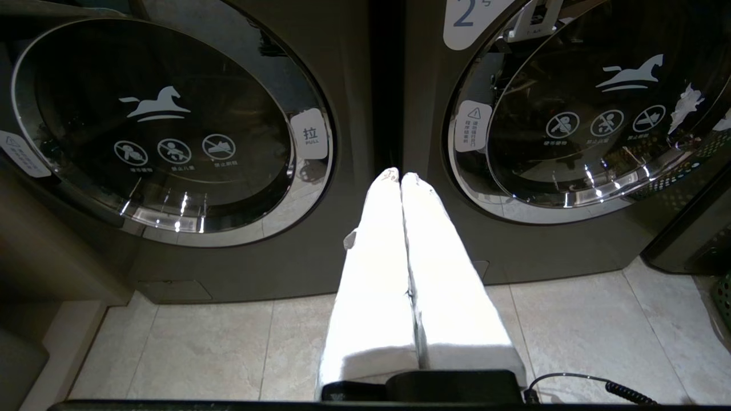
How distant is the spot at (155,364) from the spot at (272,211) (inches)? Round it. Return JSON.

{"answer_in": 23}

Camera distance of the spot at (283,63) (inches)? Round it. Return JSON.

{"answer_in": 21}

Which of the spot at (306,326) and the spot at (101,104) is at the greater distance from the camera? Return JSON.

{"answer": "spot at (306,326)"}

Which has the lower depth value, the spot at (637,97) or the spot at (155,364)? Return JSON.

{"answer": "spot at (637,97)"}

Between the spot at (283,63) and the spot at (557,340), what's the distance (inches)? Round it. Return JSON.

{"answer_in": 36}

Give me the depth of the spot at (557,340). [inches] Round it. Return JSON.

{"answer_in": 37}

